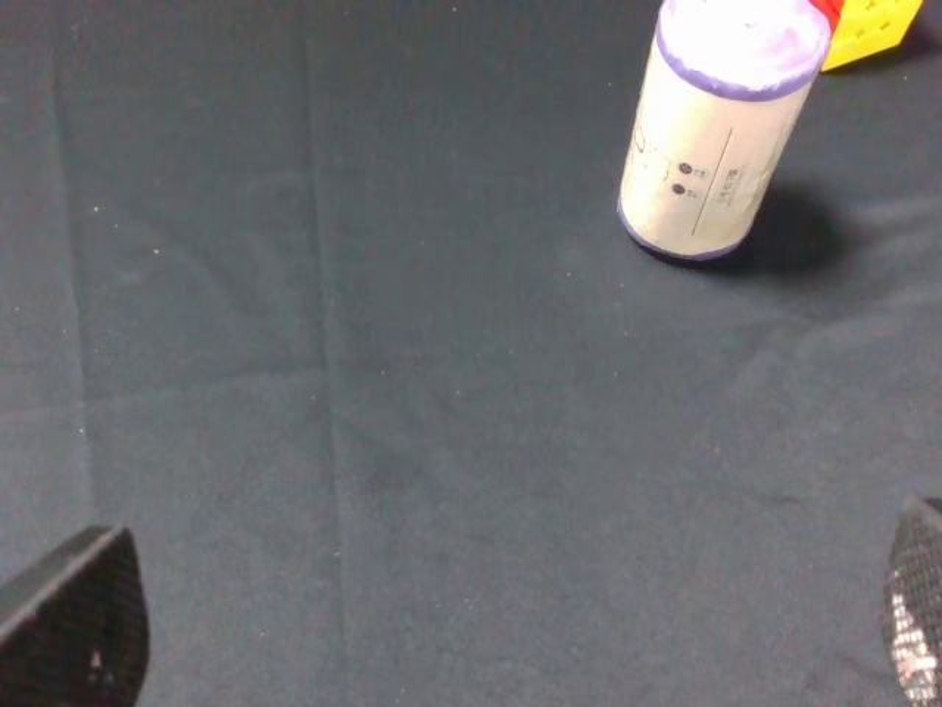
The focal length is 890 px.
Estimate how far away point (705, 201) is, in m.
0.388
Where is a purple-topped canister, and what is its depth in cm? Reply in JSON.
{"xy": [733, 65], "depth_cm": 33.6}
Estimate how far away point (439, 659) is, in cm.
33.6
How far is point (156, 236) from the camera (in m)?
0.436
